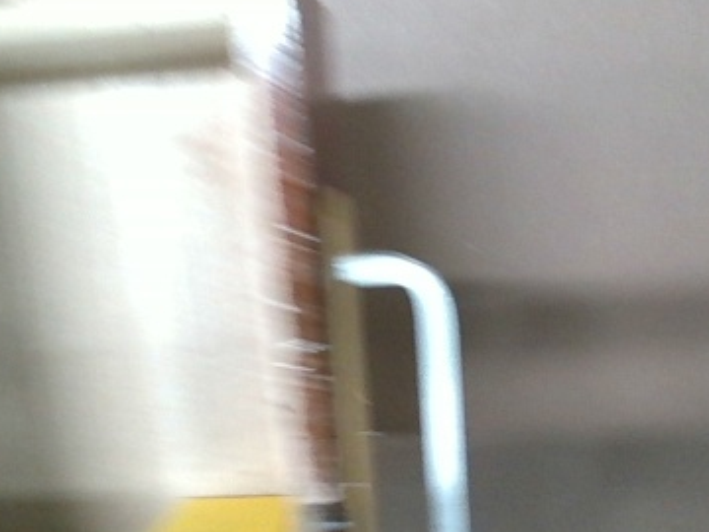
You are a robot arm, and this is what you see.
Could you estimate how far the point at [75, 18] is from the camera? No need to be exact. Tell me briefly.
21 centimetres.
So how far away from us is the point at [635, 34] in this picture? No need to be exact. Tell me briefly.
Somewhere near 34 centimetres.
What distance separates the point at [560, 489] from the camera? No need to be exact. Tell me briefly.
The point at [560, 489] sits about 38 centimetres away.
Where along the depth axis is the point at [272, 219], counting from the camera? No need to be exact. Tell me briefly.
Depth: 20 centimetres.
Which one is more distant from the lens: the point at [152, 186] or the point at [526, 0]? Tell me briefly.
The point at [526, 0], it's more distant.
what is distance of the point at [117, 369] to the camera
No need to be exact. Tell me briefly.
27 centimetres, roughly.
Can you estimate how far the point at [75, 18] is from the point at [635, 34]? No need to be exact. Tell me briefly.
I'd say 24 centimetres.
